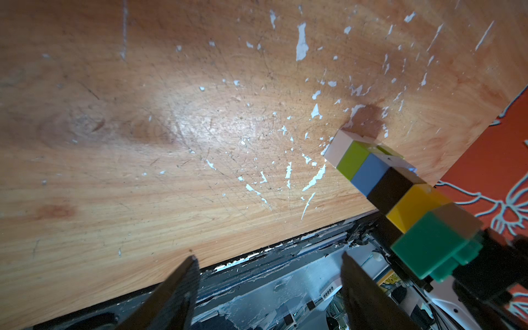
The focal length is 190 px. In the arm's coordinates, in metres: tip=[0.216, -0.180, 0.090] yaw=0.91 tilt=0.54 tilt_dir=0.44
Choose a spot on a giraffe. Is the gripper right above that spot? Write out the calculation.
Giraffe: at (399, 194)
Going straight down, the gripper lands at: (221, 170)
Gap right in the picture ≈ 0.115 m
Gap up in the picture ≈ -0.012 m
Picture right, in the arm's axes = (cos(yaw), sin(yaw)) = (cos(0.91), sin(0.91)) = (0.614, 0.790)
Picture up, in the arm's axes = (-sin(yaw), cos(yaw)) = (-0.790, 0.614)
Move = gap right × picture right + gap up × picture up = 0.115 × (0.614, 0.790) + (-0.012) × (-0.790, 0.614) = (0.080, 0.083) m
Target = tip + move = (0.216, -0.180) + (0.080, 0.083) = (0.296, -0.097) m
Length of the move = √(0.080² + 0.083²) = 0.115 m
Lined up (within 0.02 m)? 0.115 ≥ 0.02, so no
